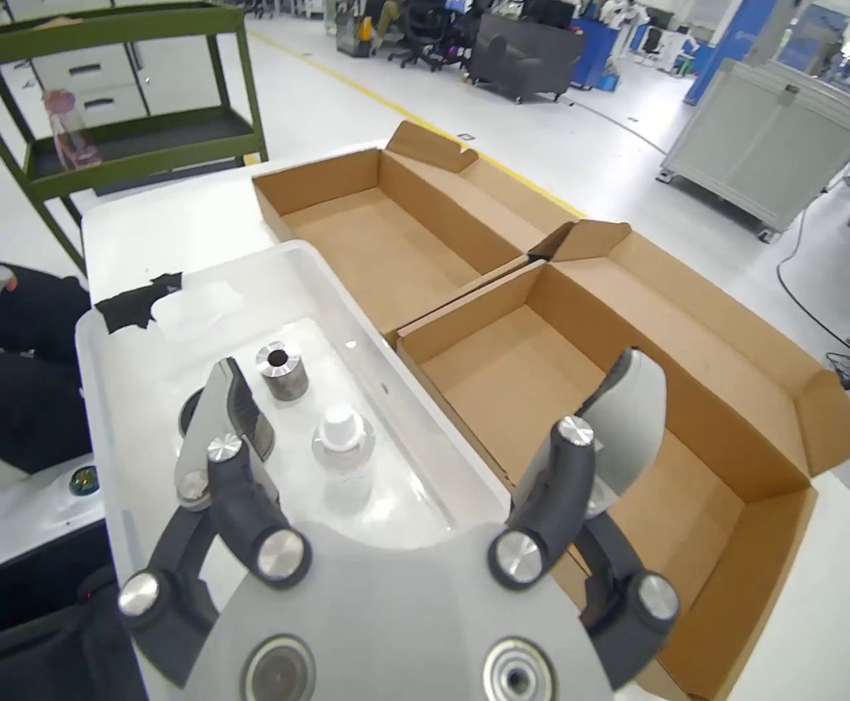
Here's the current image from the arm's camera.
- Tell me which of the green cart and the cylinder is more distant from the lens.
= green cart
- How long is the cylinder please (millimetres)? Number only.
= 60
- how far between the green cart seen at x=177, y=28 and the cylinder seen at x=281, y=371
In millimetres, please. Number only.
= 980
